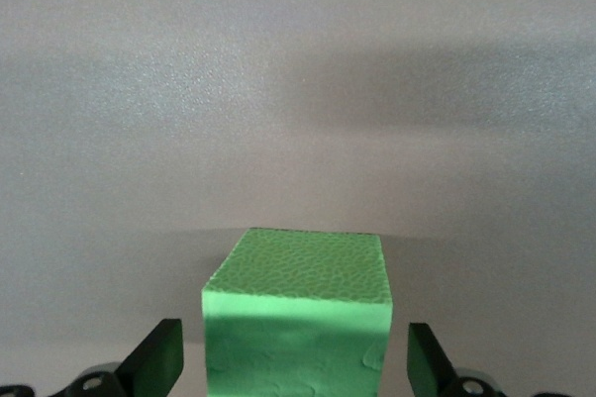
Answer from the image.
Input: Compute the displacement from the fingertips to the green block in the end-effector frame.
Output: 0.1 inches right, 1.3 inches up and 1.6 inches back from the fingertips.
